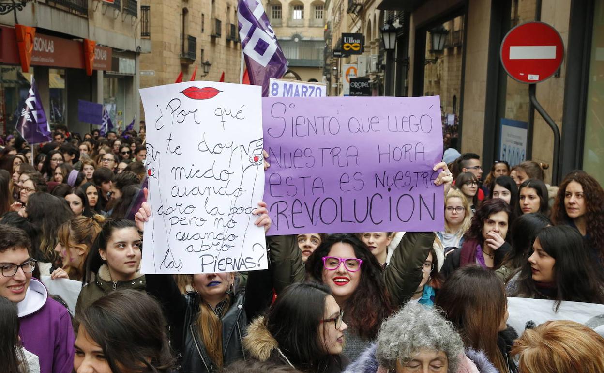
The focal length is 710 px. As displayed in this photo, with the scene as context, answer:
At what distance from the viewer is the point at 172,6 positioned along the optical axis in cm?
3403

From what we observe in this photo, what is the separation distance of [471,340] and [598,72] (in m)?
5.94

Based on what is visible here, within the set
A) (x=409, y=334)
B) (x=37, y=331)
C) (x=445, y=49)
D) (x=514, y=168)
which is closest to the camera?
(x=409, y=334)

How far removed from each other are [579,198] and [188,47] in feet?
108

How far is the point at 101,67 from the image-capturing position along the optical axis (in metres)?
24.2

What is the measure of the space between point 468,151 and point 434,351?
12.2m

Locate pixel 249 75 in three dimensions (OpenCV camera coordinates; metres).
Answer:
(-0.55, -1.18, 7.59)

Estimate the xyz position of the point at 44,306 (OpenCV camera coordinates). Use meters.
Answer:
(-1.30, 0.60, 3.58)

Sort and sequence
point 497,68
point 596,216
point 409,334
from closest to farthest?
point 409,334
point 596,216
point 497,68

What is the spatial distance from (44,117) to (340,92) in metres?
38.8

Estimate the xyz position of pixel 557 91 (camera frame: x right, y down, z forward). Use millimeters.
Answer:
(3234, -1198, 9023)

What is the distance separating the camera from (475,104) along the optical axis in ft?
44.9

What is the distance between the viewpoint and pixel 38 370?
314cm

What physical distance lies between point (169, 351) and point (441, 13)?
51.6 ft

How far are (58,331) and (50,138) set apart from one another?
29.6 feet

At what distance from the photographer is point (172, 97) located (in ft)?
11.4

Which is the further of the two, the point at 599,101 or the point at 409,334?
the point at 599,101

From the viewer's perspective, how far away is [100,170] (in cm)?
864

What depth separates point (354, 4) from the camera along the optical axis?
116ft

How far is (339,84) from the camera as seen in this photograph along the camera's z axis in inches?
1839

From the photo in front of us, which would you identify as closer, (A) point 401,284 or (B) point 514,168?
(A) point 401,284

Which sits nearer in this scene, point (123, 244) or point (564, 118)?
point (123, 244)

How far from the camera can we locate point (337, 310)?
10.1ft
